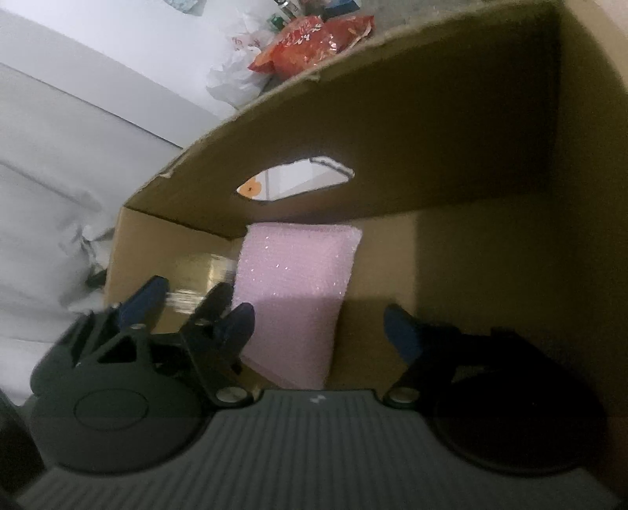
* **direct distance the surface at (141, 330)–the surface at (439, 433):** 0.088 m
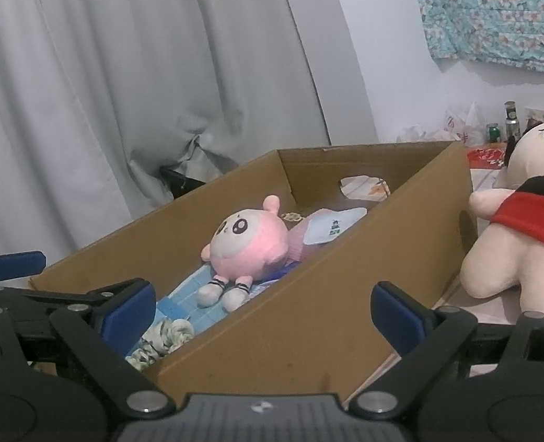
* **direct distance the surface at (104, 114)–the surface at (34, 237):** 0.524 m
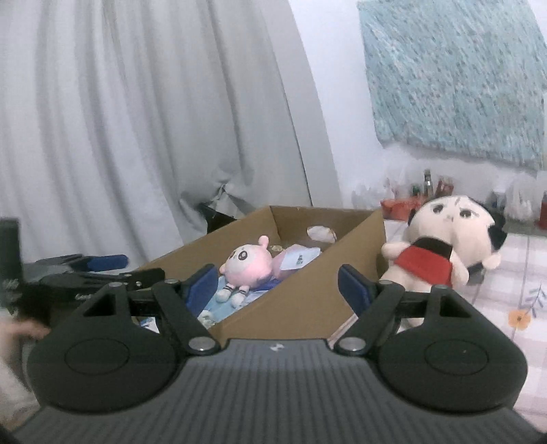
* **direct distance the surface at (121, 307)–the surface at (253, 325):** 0.164 m
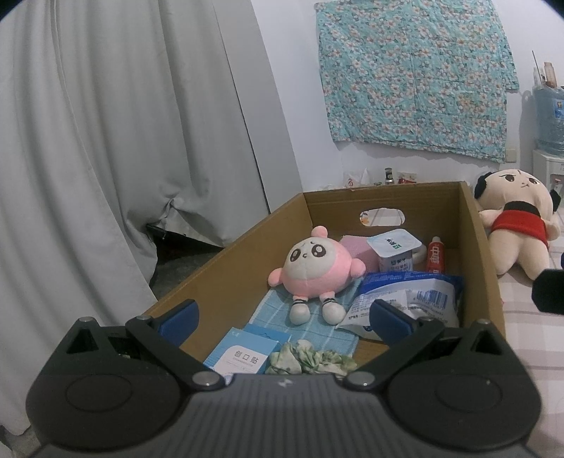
* **direct distance the surface at (152, 78)–the surface at (496, 158):** 2.108 m
